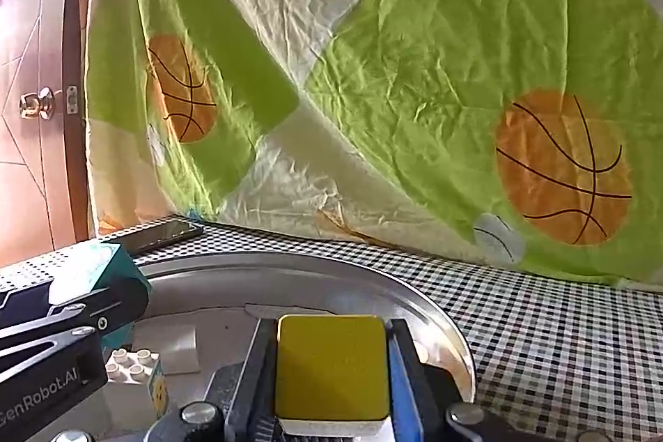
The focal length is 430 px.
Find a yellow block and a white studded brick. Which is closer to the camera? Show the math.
Yellow block: pixel (331, 369), depth ~ 10.2 cm
White studded brick: pixel (136, 369), depth ~ 21.4 cm
Comparison: 10.2 < 21.4
Closer: yellow block
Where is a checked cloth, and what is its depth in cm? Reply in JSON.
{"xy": [638, 355], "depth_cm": 28.5}
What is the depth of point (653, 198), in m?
0.352
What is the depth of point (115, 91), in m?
0.647
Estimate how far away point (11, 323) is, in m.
0.144
